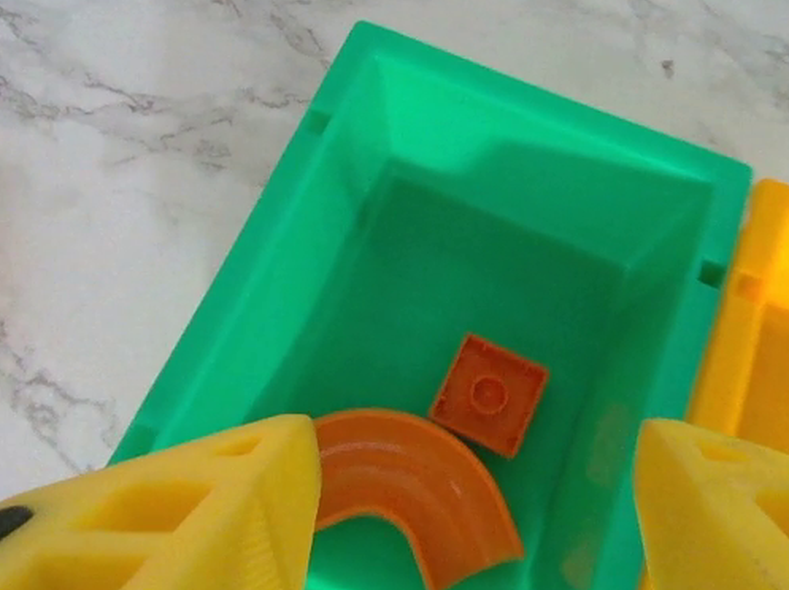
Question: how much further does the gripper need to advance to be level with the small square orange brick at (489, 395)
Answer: 0.092 m from the fingertips.

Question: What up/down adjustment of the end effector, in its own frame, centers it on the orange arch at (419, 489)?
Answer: The gripper's vertical error to the orange arch at (419, 489), expressed in its own frame, is 0.087 m down.

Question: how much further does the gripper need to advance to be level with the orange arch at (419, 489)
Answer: 0.065 m from the fingertips.

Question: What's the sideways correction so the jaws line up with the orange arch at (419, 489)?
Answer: 0.018 m to the left, more or less.

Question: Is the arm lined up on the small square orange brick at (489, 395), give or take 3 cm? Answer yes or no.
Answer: no

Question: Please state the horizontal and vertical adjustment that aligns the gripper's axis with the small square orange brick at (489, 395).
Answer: You'd move 0.004 m to the right and 0.073 m down.

